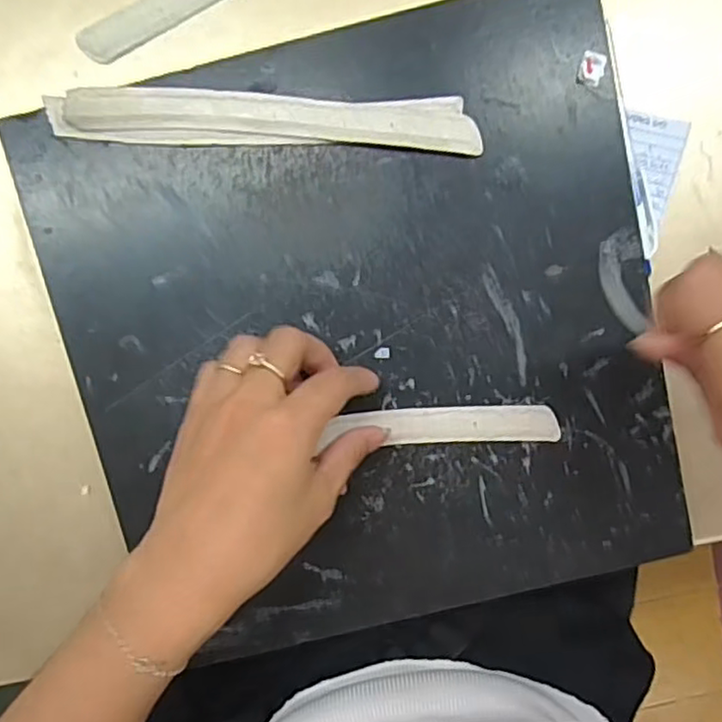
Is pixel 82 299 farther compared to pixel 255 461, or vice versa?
pixel 82 299

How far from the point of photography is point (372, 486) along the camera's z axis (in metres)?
0.347

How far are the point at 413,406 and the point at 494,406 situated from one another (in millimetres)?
43

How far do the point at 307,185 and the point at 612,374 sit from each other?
0.610ft

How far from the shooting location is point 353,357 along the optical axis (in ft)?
1.137

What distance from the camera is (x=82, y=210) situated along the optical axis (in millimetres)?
342

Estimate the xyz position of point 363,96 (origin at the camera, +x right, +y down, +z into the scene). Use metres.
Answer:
(0.000, -0.126, 0.346)

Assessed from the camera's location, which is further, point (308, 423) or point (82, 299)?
point (82, 299)

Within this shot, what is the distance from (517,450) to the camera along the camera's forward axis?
1.145ft

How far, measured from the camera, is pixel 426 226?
0.347m

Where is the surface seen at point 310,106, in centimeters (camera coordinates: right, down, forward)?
(-2.5, -12.0, 34.1)

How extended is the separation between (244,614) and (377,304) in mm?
185

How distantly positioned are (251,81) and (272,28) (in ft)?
0.130

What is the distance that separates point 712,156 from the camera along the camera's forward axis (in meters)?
0.374

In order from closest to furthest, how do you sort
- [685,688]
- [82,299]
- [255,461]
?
1. [255,461]
2. [82,299]
3. [685,688]

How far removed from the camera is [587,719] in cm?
34.3

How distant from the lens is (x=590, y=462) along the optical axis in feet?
1.149

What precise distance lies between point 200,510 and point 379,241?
0.545 feet

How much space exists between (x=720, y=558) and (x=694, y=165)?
0.975 metres

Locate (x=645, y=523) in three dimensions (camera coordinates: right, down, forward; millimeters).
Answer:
(155, 91, 350)

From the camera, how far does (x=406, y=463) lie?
34.8cm

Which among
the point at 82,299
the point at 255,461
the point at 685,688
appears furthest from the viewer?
the point at 685,688
